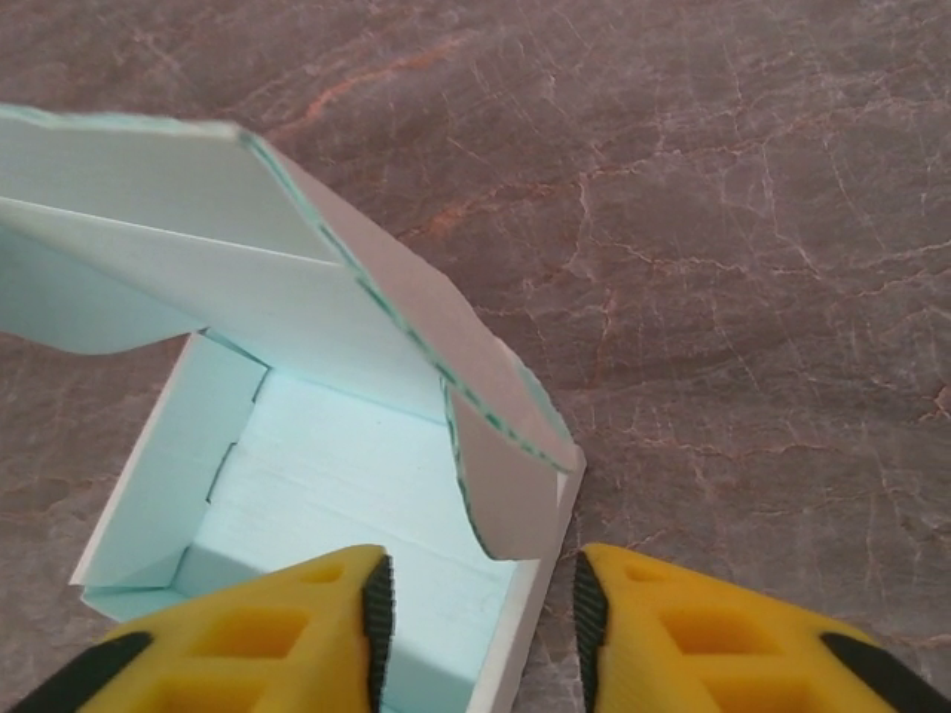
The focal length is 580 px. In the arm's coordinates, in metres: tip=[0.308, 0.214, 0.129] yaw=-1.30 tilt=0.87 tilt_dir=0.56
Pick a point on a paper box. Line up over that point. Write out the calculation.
Paper box: at (342, 407)
Going straight down, the gripper lands at: (591, 574)
Offset right in the picture ≈ -0.093 m
Offset up in the picture ≈ 0.063 m
Picture right, in the arm's axes = (cos(yaw), sin(yaw)) = (cos(-1.30), sin(-1.30)) = (0.267, -0.964)
Picture up, in the arm's axes = (-sin(yaw), cos(yaw)) = (0.964, 0.267)
Move = offset right × picture right + offset up × picture up = -0.093 × (0.267, -0.964) + 0.063 × (0.964, 0.267) = (0.036, 0.106) m
Target = tip + move = (0.308, 0.214) + (0.036, 0.106) = (0.344, 0.320) m
Length of the move = √(0.036² + 0.106²) = 0.112 m
Lined up to begin with (within 0.02 m)? 0.112 ≥ 0.02, so no
